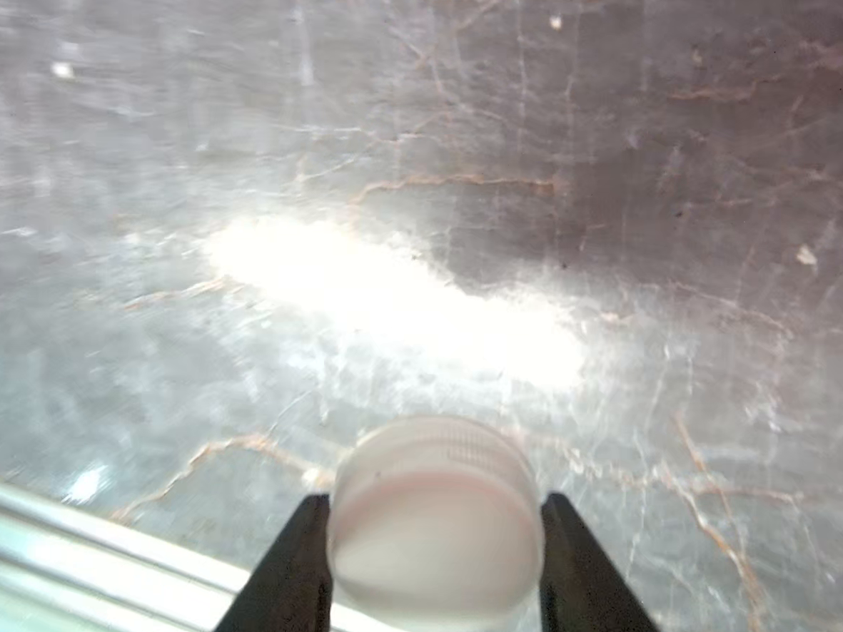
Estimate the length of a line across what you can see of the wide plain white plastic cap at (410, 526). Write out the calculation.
Physical span ≈ 3.8 cm
Endpoints: (327, 526), (541, 526)
Span in the image = 541 - 327 = 214 px
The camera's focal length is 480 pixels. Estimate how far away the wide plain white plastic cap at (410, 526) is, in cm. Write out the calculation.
Depth = focal length * physical span / span in the image = 480 * 3.8 / 214 = 8.5 cm
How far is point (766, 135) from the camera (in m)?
0.132
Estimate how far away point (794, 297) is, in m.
0.143
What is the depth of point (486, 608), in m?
0.084
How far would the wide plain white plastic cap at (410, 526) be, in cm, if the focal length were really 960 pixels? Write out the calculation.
Depth = focal length * physical span / span in the image = 960 * 3.8 / 214 = 17.0 cm
